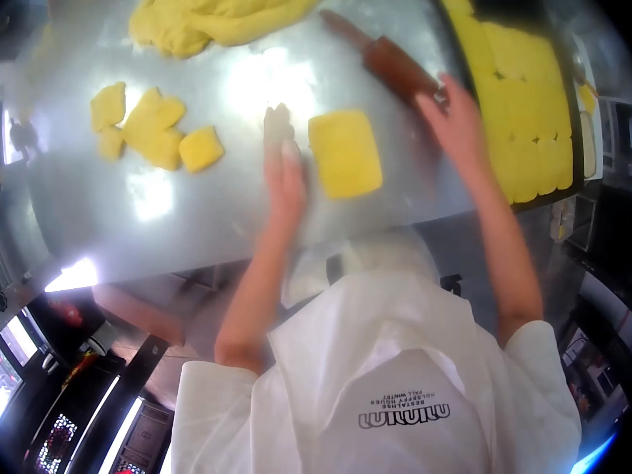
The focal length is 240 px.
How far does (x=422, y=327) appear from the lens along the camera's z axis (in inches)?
8.67

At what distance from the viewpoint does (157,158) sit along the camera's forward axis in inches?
14.54

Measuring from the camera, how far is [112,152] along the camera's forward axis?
0.350m

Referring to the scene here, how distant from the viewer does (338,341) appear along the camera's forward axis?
219 mm

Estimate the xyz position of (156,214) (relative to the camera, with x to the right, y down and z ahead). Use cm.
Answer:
(-33.7, -4.7, 43.3)

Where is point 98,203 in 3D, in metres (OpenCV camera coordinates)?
(-0.529, -0.078, 0.410)

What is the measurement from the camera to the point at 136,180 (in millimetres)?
384

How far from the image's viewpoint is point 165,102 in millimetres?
333

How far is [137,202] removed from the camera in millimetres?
412

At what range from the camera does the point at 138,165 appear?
14.58 inches

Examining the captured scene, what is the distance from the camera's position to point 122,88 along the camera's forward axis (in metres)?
0.307
